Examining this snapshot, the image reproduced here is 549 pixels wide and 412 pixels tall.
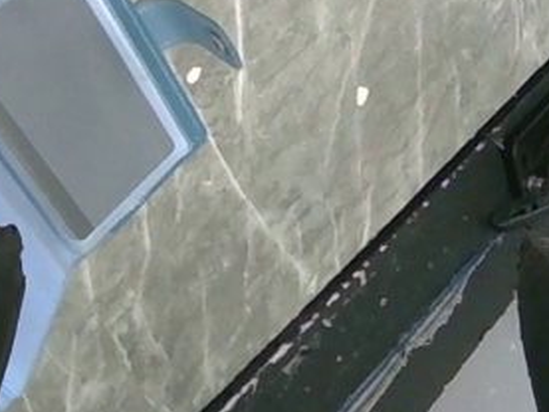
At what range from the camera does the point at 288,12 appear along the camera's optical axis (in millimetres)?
379

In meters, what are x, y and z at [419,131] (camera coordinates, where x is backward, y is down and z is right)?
(-0.461, -0.041, 0.079)

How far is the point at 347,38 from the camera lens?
0.41m

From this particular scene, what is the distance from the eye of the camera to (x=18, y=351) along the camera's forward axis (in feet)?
0.90

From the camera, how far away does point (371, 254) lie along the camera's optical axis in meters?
0.45

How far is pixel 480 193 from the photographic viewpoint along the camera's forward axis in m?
0.51

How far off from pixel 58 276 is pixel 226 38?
12.1cm

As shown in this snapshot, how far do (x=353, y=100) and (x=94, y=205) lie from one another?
0.16 meters

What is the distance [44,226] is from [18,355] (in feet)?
0.16

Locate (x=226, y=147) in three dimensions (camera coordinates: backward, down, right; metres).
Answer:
(-0.368, -0.025, -0.020)

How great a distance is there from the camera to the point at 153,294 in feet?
1.17

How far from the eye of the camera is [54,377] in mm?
329

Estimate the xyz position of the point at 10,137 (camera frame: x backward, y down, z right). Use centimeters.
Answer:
(-28.7, -2.3, -8.8)

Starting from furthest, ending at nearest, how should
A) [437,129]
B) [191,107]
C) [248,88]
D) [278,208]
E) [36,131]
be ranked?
[437,129] > [278,208] > [248,88] > [191,107] > [36,131]

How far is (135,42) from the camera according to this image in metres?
0.32

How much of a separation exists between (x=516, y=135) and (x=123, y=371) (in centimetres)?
28.8

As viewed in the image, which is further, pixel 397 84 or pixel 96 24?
pixel 397 84

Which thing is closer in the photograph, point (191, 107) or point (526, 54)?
point (191, 107)

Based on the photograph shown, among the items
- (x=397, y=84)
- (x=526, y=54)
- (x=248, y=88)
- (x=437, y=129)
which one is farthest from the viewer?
(x=526, y=54)

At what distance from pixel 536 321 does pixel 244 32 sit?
0.25 meters

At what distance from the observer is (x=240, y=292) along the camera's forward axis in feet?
1.28

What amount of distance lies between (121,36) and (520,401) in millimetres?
404

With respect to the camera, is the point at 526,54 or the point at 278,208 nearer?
the point at 278,208
